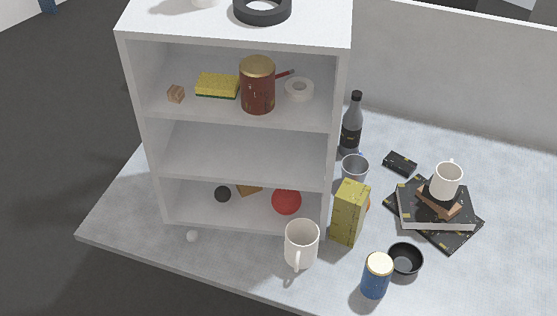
distance from the box seen at (399, 164) to the bottle seen at (351, 126) is roughly 0.19 m
The book seen at (429, 218) is at a depth of 1.38 m.
The distance between the lens and the box seen at (399, 164) is 1.55 m.
Measured from the camera, point (410, 258) is 1.35 m away.
The sponge seen at (217, 85) appears at a camera distance of 1.14 m.
The range from the camera to the bottle seen at (351, 126) is 1.50 m.
